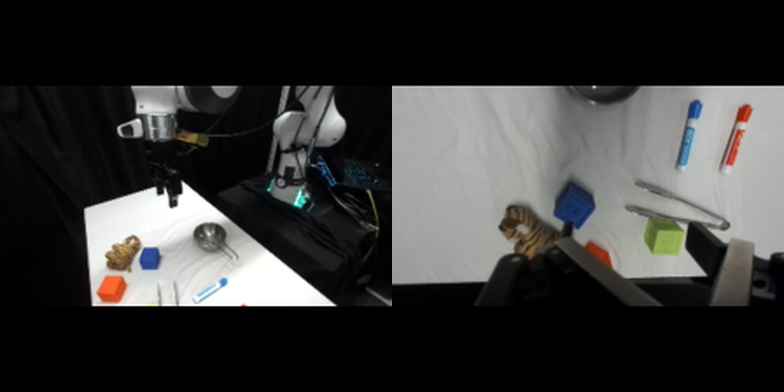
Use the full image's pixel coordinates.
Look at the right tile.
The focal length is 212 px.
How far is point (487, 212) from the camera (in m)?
0.426
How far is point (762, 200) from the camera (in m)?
0.460
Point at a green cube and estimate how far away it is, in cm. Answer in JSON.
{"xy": [664, 237], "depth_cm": 41.8}
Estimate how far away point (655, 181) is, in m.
0.426
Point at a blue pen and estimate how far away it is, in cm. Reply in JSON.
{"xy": [688, 133], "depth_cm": 38.8}
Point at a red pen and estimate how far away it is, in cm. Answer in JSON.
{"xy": [735, 137], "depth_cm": 39.2}
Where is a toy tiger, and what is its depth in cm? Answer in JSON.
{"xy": [527, 231], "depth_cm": 43.2}
